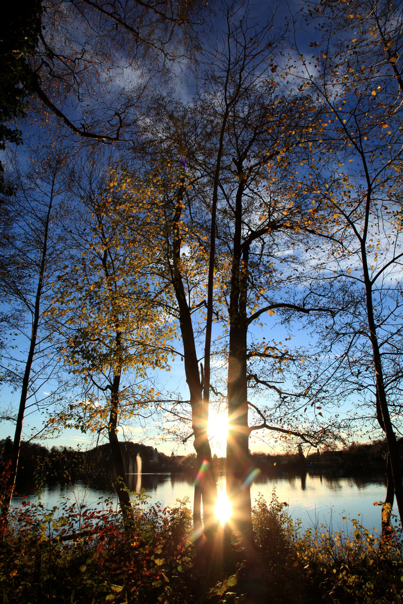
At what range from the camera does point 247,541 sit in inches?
274

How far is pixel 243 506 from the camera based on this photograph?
8.04 metres

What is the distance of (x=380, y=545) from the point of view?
5.46m

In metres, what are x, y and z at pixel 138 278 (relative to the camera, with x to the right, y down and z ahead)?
(-1.73, -0.65, 9.39)

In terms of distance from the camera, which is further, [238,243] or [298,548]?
[238,243]

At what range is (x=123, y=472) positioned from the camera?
10289mm

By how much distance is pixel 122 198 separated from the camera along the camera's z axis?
33.7 ft

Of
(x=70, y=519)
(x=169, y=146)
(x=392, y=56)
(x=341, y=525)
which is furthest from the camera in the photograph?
(x=341, y=525)

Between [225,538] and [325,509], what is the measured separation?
16618mm

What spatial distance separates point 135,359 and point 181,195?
189 inches

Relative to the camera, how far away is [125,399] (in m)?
9.44

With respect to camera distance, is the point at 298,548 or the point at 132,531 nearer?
the point at 132,531

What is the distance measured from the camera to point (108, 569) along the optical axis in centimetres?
445

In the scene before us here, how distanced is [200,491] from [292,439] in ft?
11.7

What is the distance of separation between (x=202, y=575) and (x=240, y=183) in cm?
847

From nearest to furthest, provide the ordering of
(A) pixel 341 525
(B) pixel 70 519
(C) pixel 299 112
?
(B) pixel 70 519, (C) pixel 299 112, (A) pixel 341 525

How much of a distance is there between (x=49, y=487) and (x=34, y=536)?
31.0 metres

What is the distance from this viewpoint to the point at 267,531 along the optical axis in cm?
895

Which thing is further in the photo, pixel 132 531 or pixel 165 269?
pixel 165 269

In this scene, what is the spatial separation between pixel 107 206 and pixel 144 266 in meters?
2.47

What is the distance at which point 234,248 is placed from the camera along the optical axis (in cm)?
975

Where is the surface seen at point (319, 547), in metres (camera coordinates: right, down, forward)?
(2.38, 4.94, 6.88)

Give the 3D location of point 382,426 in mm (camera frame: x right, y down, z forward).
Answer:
(3280, 2273, 6223)
